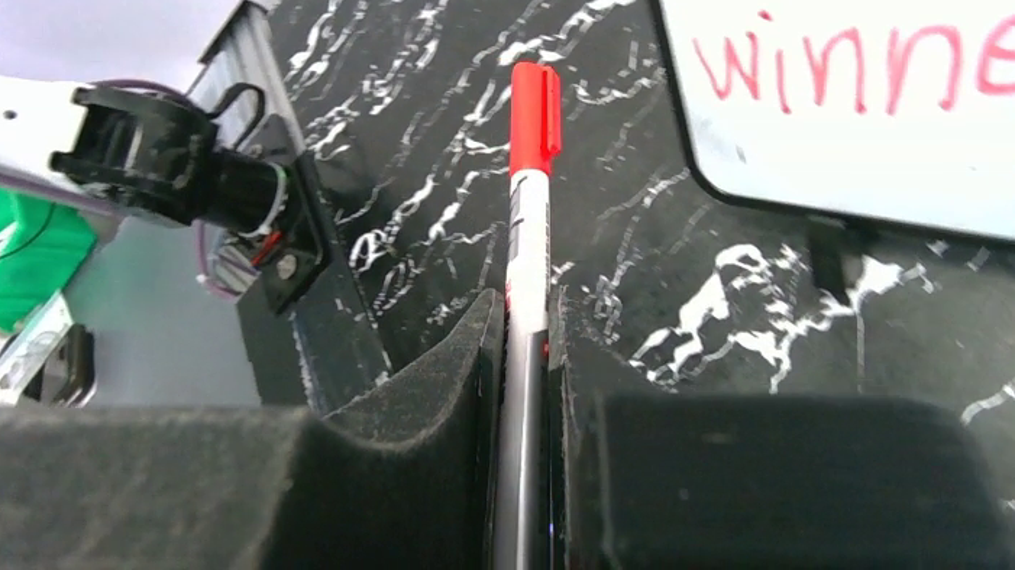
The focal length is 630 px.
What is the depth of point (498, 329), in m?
0.122
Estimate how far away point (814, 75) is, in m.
0.206
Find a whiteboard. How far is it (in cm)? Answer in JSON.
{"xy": [920, 19], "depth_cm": 17.5}
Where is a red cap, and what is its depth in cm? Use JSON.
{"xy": [536, 81], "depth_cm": 17.6}
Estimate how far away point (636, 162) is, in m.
0.327
